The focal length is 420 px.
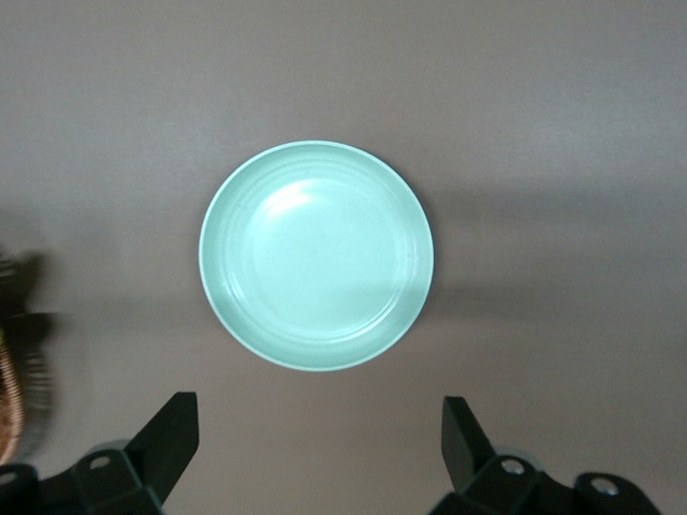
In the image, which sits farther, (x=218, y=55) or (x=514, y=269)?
(x=514, y=269)

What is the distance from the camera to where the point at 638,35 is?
1.106 feet

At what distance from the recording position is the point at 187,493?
16.98 inches

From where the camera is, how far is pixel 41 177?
0.367 meters

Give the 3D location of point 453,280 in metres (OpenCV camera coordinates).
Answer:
(0.097, 0.017, 0.380)

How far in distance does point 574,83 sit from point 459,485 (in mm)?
348

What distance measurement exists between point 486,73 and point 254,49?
0.636 feet

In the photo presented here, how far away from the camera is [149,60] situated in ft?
1.136

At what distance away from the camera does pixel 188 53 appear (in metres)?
0.345

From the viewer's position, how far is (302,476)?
0.425 m

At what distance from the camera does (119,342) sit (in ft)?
1.307

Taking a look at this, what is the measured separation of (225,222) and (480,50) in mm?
257

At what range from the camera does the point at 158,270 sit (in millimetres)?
383

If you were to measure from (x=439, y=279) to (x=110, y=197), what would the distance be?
0.306 m

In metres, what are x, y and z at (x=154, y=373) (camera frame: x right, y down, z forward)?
(-0.188, 0.109, 0.404)

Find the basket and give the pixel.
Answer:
(9,408)

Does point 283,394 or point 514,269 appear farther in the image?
point 283,394
